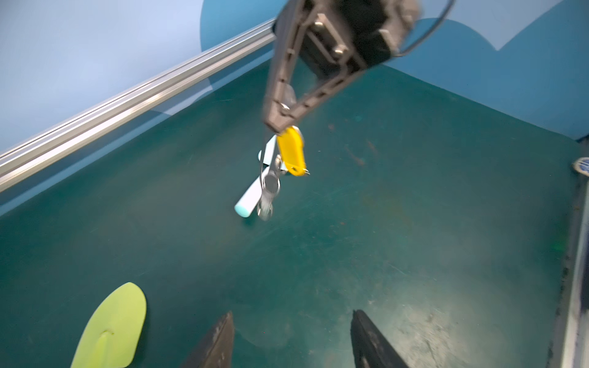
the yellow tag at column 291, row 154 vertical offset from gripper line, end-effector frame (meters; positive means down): -0.047
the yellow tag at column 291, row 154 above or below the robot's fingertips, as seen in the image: above
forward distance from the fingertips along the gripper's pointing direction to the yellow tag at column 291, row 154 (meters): 0.105
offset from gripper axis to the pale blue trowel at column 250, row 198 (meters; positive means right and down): -0.057, 0.048
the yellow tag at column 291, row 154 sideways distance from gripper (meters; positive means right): 0.004
